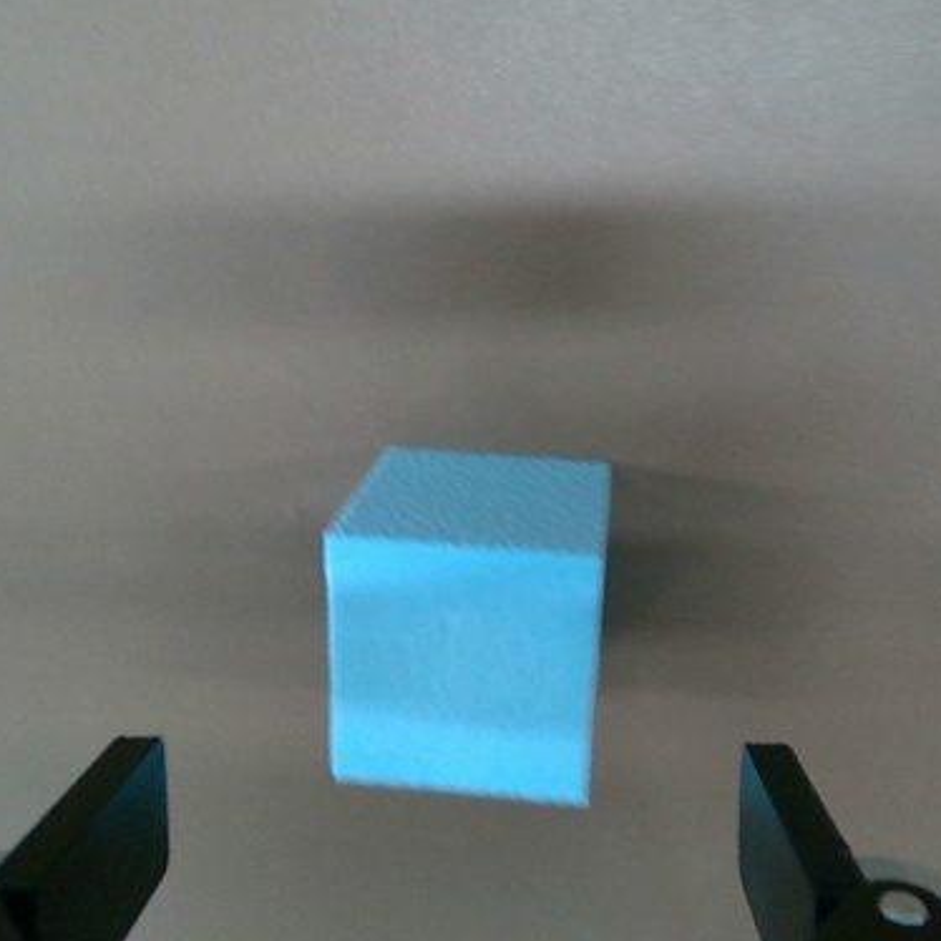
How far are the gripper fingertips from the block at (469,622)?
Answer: About 4.2 cm.
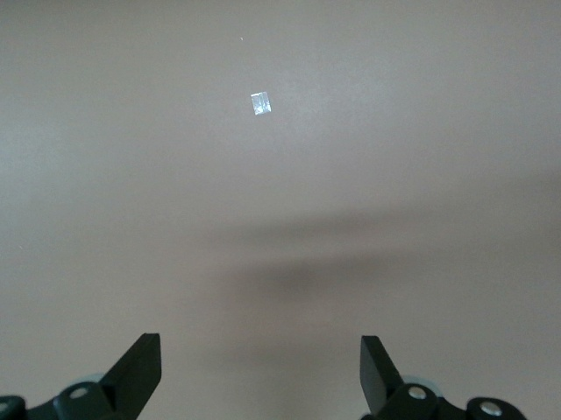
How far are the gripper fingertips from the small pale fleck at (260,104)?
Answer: About 39.7 cm.
